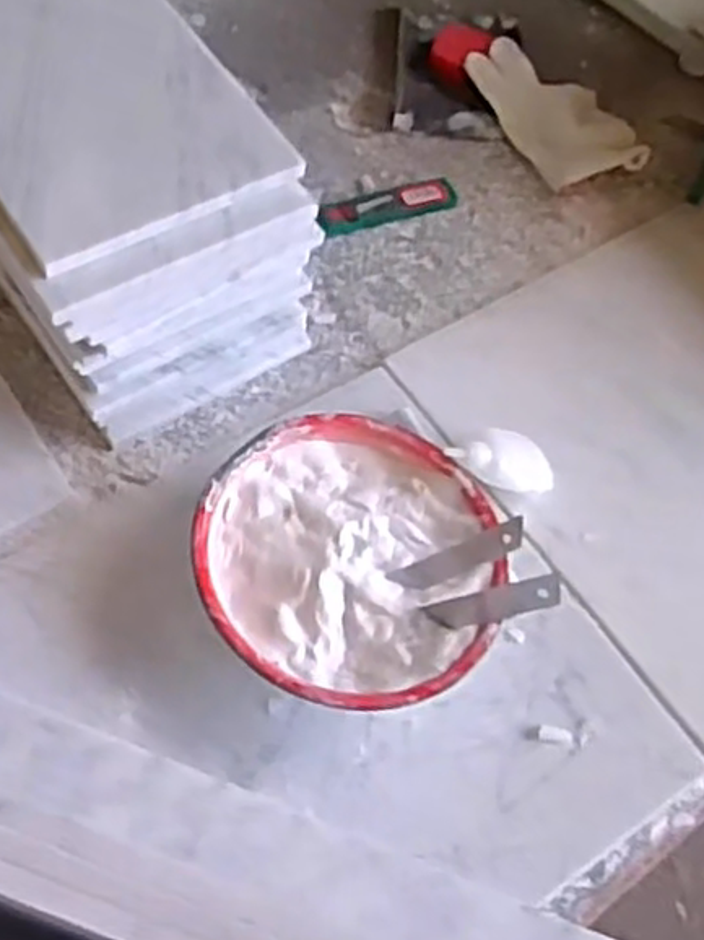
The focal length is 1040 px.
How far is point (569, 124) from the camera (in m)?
0.816
